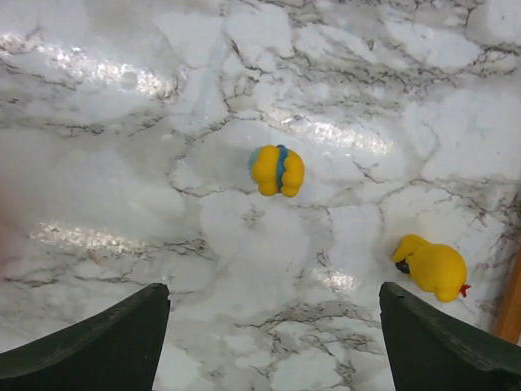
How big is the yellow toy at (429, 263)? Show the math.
Real span: about 5.8 cm
Edges: (399, 244), (467, 288)
Span in the image = sqrt((467 - 399)^2 + (288 - 244)^2) = 81 px
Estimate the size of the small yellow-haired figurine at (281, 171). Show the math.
Real span: about 3.1 cm
Edges: (249, 171), (304, 171)
Span in the image = 304 - 249 = 55 px
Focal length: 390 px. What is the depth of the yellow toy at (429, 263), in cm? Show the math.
Depth = focal length * real span / span in the image = 390 * 5.8 / 81 = 27.9 cm
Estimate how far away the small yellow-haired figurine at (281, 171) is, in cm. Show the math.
Depth = focal length * real span / span in the image = 390 * 3.1 / 55 = 22.0 cm
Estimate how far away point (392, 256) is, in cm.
30.6
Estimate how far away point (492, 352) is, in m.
0.081
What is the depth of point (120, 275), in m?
0.261
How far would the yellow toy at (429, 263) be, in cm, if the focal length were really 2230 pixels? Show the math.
Depth = focal length * real span / span in the image = 2230 * 5.8 / 81 = 159.7 cm
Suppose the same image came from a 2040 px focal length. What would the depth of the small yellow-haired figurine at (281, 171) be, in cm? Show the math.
Depth = focal length * real span / span in the image = 2040 * 3.1 / 55 = 115.0 cm
